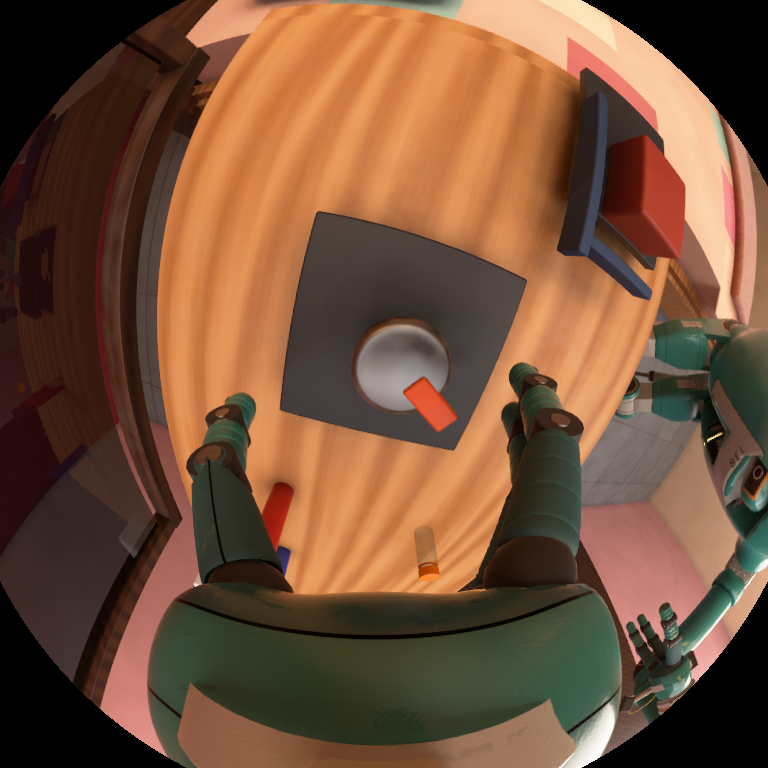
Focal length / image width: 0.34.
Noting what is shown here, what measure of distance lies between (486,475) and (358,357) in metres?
0.218

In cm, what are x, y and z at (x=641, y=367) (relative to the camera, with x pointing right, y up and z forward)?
(148.6, 9.5, 97.5)

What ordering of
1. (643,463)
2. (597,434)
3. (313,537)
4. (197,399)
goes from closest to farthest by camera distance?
(197,399) < (597,434) < (313,537) < (643,463)

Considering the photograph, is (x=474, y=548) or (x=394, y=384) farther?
(x=474, y=548)

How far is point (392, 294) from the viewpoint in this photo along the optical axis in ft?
0.487

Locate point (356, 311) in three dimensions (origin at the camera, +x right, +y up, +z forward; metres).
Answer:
(-0.017, 0.044, 0.153)

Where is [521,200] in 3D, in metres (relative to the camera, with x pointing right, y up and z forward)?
(0.107, 0.143, 0.147)

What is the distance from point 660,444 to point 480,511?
8.070ft

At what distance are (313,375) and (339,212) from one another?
118 millimetres

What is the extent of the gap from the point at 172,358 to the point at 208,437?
0.186 metres

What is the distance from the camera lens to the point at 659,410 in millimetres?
450

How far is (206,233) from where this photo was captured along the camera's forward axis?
0.153m

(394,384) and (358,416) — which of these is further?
(358,416)

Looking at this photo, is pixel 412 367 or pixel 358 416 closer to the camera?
pixel 412 367

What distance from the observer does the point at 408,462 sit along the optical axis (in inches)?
9.74

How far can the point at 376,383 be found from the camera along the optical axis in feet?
0.412

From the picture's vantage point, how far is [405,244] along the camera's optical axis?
13.6cm

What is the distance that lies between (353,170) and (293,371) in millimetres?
152

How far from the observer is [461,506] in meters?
0.281

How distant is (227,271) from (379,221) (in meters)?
0.125

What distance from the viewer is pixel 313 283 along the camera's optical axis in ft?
0.475

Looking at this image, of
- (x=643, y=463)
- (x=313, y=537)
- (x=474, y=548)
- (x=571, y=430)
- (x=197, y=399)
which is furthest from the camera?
(x=643, y=463)

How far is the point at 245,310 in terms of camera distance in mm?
183
